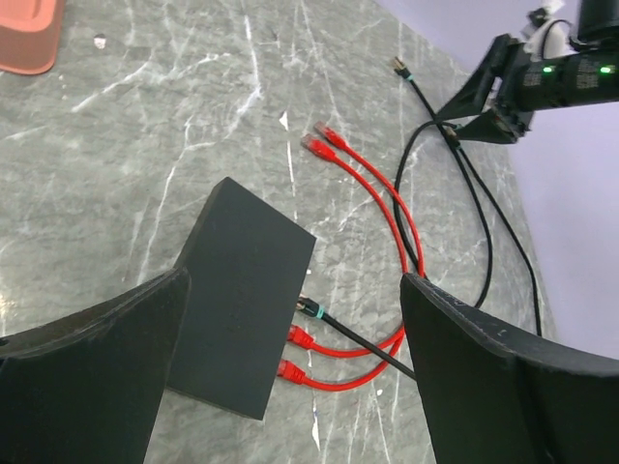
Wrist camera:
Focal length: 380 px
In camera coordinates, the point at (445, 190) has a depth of 57.8 centimeters.
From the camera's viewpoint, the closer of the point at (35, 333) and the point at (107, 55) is the point at (35, 333).
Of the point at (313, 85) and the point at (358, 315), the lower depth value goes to the point at (358, 315).
